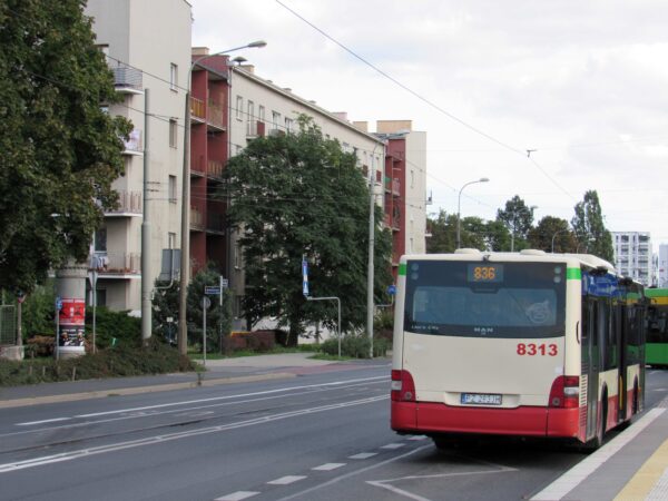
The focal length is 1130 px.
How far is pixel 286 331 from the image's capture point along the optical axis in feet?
217

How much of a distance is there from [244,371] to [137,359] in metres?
5.86

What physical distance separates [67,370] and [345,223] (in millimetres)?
32483

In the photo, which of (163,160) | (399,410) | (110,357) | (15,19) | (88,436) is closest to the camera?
(399,410)

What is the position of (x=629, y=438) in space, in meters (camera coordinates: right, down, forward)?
(4.10, 2.60, 15.73)

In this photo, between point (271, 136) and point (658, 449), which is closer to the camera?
point (658, 449)

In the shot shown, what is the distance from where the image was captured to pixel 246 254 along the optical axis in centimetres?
6206

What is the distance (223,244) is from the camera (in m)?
64.2

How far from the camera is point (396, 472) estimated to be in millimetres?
12406

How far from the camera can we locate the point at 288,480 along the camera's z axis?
1162cm

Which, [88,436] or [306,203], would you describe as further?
[306,203]

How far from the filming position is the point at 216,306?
50.0m

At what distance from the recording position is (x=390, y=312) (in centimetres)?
6825

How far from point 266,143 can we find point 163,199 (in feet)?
27.6

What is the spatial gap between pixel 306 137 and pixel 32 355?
80.5 ft

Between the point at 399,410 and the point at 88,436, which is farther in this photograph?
the point at 88,436

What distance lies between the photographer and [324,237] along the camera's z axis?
60219 mm

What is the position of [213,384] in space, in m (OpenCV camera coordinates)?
(-3.41, 3.78, 31.98)

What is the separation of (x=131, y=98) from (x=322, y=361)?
1559 cm

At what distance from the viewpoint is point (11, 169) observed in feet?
83.1

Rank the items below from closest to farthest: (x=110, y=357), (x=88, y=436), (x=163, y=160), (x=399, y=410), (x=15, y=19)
(x=399, y=410), (x=88, y=436), (x=15, y=19), (x=110, y=357), (x=163, y=160)

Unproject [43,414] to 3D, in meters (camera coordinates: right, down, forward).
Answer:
(-5.24, 2.96, 20.47)

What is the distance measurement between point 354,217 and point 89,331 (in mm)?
18832
